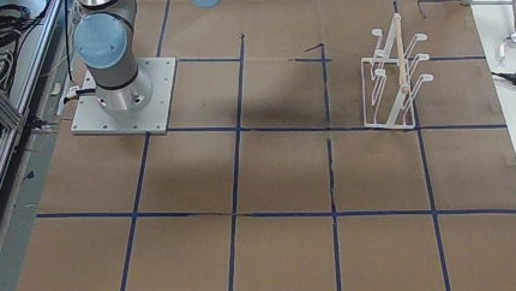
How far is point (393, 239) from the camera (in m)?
1.03
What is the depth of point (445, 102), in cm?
121.6
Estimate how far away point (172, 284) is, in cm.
98.2
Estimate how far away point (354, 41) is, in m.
1.33
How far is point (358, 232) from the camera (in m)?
1.03
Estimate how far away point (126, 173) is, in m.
1.12
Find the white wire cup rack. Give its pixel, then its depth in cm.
(389, 90), 122.8 cm
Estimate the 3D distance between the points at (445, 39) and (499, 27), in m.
0.26
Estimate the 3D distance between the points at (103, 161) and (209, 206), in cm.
30.5
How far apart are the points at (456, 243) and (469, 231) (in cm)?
4.5
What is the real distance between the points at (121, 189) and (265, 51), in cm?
56.7
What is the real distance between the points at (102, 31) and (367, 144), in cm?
70.4
